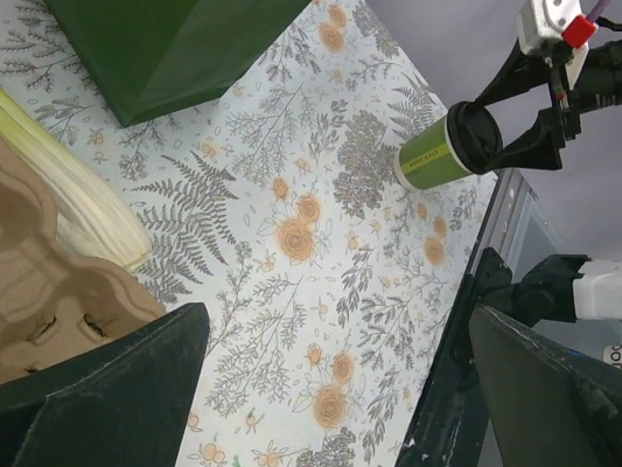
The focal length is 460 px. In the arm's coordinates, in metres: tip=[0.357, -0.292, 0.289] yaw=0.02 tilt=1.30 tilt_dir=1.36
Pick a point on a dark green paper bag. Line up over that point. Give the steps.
Dark green paper bag: at (163, 42)
Going straight down, the gripper lands at: (121, 374)
Gap right in the image: about -0.038 m, after correcting for the viewing angle (in raw pixels, the point is right of the landing spot)
Gap up in the image: about 0.193 m
Image right, in the arm's axes = (cos(yaw), sin(yaw)) = (cos(0.02), sin(0.02)) = (1.000, 0.020)
Image up, in the arm's axes = (-sin(yaw), cos(yaw)) = (-0.020, 1.000)
Move = gap right * image right + gap up * image up = -0.038 * (1.000, 0.020) + 0.193 * (-0.020, 1.000) = (-0.042, 0.192) m
Target = tip + move = (0.357, -0.292) + (-0.042, 0.192) = (0.315, -0.100) m
Distance to move = sqrt((-0.042)^2 + 0.192^2) = 0.197 m
Lined up before moving (within 0.02 m)? 0.197 >= 0.02, so no
